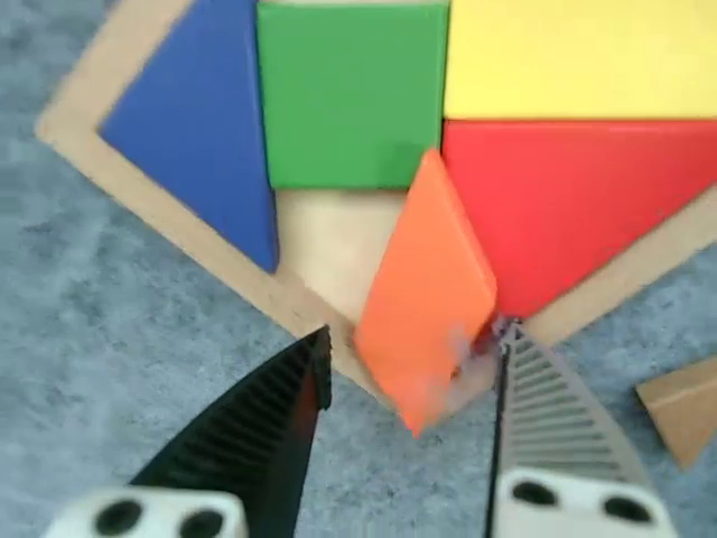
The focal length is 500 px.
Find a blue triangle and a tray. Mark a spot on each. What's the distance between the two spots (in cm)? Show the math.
Blue triangle: pixel (196, 123), depth ≈ 10.3 cm
Tray: pixel (78, 112), depth ≈ 10.3 cm
Offset in the image plane ≈ 2.4 cm
Depth offset = 10.3 - 10.3 = 0.0 cm
Total distance = √(offset in the image plane² + depth offset²) = √(2.4² + 0.0²) = 2.4 cm
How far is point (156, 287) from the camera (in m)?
0.13
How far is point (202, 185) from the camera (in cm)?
10.9
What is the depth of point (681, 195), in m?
0.11
